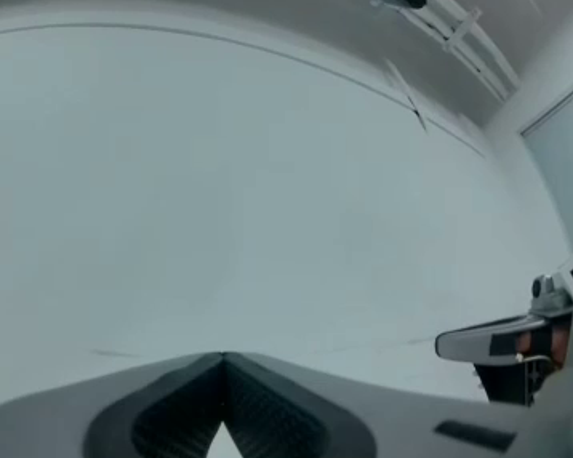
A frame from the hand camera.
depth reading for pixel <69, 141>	373 millimetres
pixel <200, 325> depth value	376 millimetres
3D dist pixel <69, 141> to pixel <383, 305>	826 millimetres
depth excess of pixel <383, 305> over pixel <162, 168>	132 millimetres
